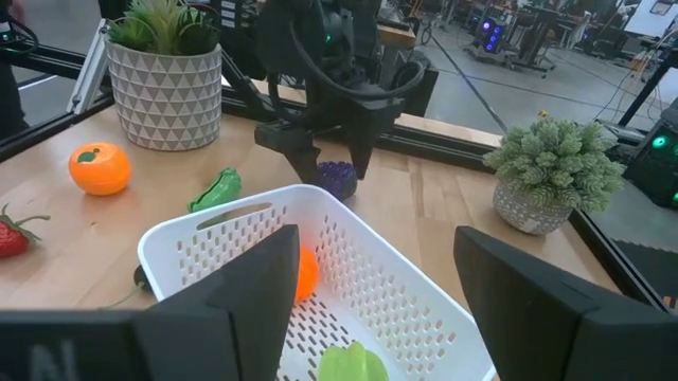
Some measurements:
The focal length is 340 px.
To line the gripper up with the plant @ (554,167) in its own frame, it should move 24.1 centimeters right and 6.1 centimeters down.
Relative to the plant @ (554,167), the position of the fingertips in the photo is lower.
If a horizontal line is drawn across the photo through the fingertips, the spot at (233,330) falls below it.
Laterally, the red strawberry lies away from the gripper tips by 27.0 centimeters left.
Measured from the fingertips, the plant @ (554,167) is 37.7 centimeters away.
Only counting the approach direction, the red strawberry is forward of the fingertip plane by 14.6 centimeters.
